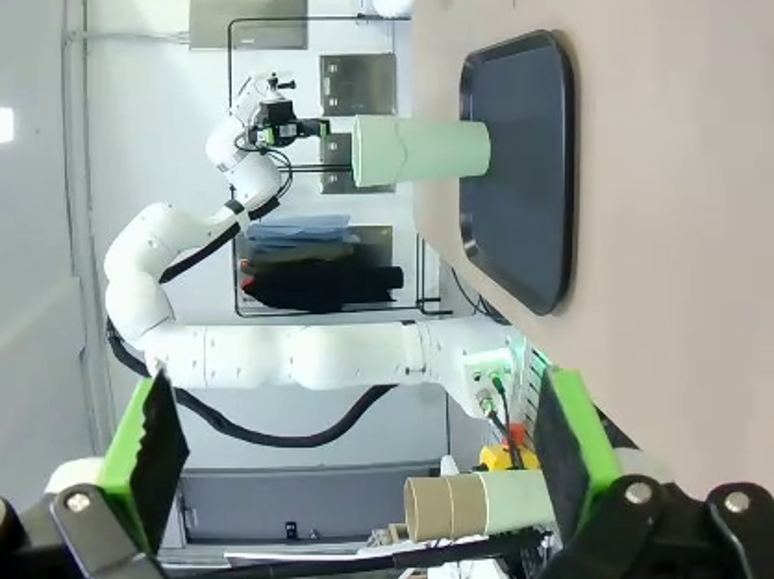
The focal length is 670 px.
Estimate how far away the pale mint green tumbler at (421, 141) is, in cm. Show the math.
Real span ≈ 6.9 cm
Edges: (421, 121), (421, 180)
Span in the image = 180 - 121 = 59 px
Depth = focal length × real span / span in the image = 670 × 6.9 / 59 = 78.4 cm
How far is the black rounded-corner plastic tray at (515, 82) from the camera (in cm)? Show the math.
Real span ≈ 26.5 cm
Edges: (517, 37), (517, 298)
Span in the image = 298 - 37 = 261 px
Depth = focal length × real span / span in the image = 670 × 26.5 / 261 = 68.0 cm
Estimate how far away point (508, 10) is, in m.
0.706
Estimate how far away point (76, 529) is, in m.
0.086
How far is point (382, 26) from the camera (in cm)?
443.4
